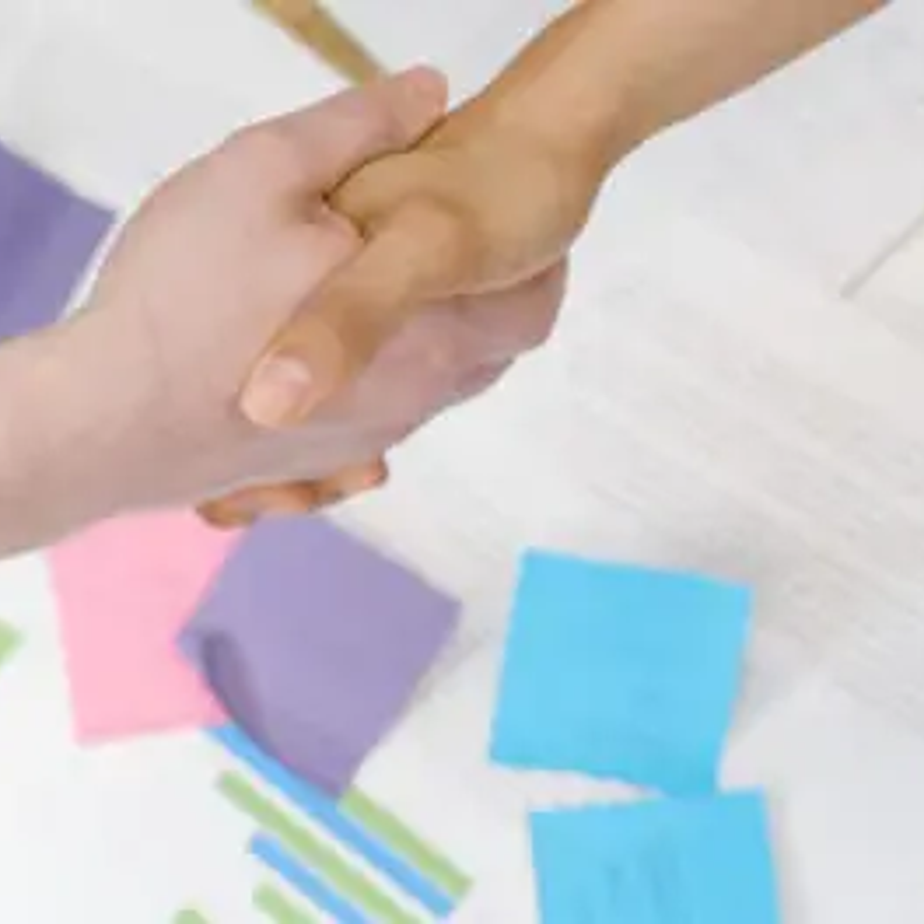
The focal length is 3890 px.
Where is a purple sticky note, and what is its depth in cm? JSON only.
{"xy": [316, 645], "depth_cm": 128.1}
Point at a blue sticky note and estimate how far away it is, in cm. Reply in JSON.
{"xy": [621, 673], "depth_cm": 126.1}
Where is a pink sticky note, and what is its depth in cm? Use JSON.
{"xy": [134, 621], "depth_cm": 130.0}
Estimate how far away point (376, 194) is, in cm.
118.4
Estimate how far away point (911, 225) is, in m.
1.283
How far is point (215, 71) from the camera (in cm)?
134.4
